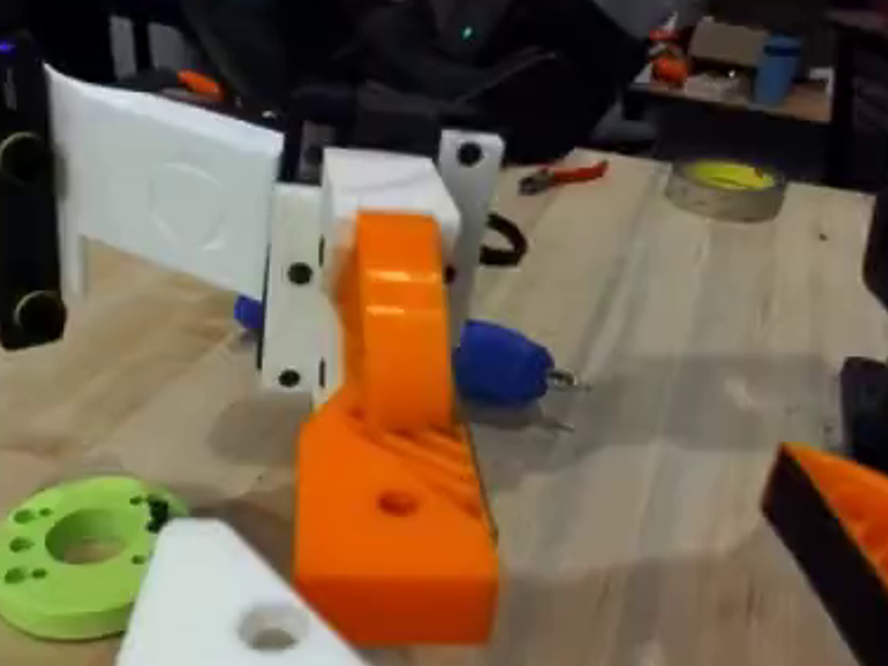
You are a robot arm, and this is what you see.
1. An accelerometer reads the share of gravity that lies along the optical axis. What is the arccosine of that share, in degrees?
62
